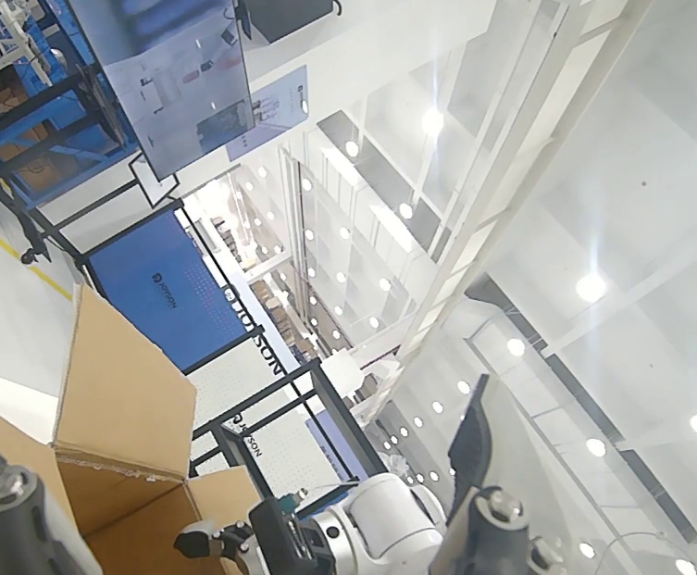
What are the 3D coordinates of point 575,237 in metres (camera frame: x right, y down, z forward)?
(2.413, -0.511, 5.359)

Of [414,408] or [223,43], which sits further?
[414,408]

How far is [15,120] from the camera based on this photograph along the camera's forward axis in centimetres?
230.9

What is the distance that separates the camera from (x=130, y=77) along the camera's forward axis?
2431 mm

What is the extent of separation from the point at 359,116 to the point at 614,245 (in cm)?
314.6

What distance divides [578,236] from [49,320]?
518.6 cm

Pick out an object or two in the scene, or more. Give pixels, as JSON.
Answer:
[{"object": "box", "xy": [123, 439]}]

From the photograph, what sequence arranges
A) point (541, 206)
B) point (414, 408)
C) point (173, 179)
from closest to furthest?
point (173, 179), point (541, 206), point (414, 408)

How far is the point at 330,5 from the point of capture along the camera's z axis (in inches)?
143.56

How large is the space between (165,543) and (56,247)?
3617 mm

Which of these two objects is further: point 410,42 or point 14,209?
point 410,42

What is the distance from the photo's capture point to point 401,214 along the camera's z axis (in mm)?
6408

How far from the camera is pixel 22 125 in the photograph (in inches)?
95.13

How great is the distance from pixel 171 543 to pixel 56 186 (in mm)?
3264

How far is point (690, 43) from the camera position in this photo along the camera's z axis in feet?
14.837

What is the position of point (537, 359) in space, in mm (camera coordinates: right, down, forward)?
(2536, 992, 6421)

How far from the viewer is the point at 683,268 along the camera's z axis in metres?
4.564

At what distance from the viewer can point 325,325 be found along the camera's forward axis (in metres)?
6.738
